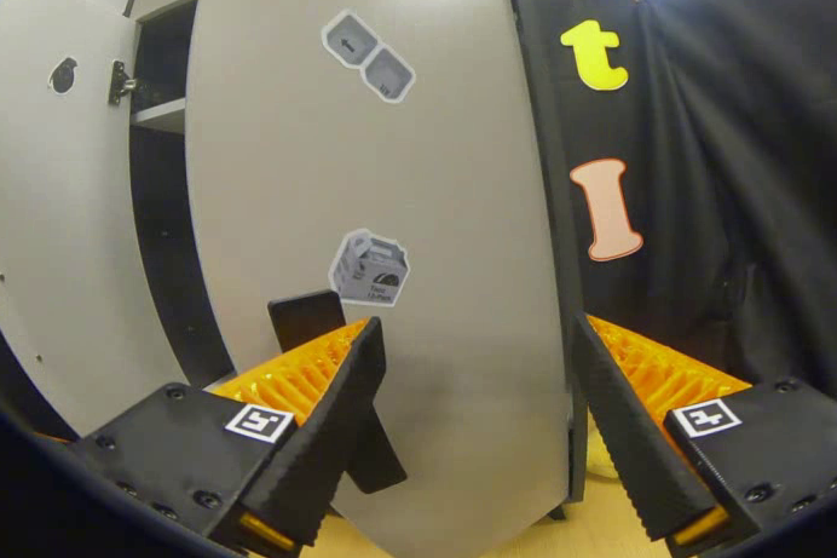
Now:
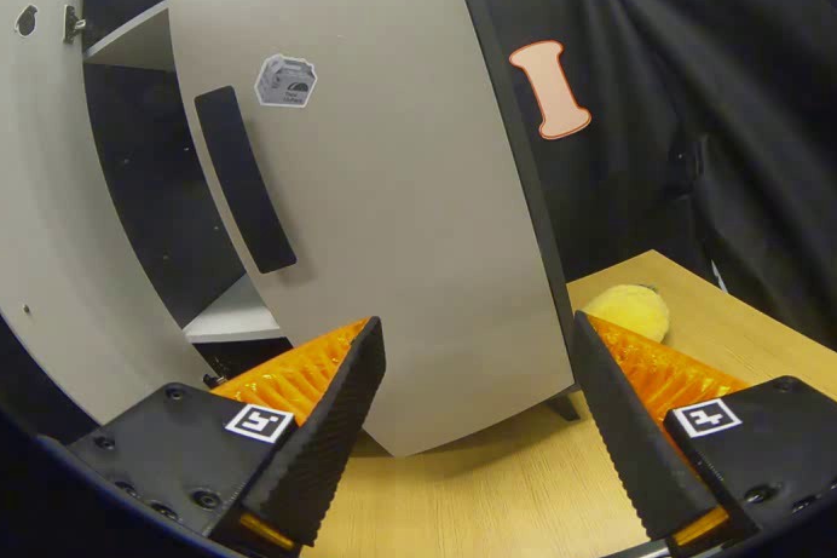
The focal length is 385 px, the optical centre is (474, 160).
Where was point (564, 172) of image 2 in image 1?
[607, 289]
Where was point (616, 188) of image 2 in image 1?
[655, 308]
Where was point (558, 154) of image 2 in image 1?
[604, 272]
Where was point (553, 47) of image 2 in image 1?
[615, 166]
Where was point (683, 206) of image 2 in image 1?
[719, 331]
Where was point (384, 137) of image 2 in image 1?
[436, 316]
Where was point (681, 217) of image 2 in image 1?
[714, 341]
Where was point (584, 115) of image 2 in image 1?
[636, 239]
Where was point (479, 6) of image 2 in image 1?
[559, 187]
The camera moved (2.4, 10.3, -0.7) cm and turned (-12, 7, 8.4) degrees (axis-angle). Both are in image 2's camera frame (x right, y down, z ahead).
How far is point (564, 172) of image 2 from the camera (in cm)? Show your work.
Same point in image 1: (607, 289)
Lens distortion: too large to triangulate
Depth by eye ≈ 102.7 cm
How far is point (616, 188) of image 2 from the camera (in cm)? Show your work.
Same point in image 1: (655, 308)
Lens distortion: too large to triangulate
Depth by eye ≈ 106.6 cm
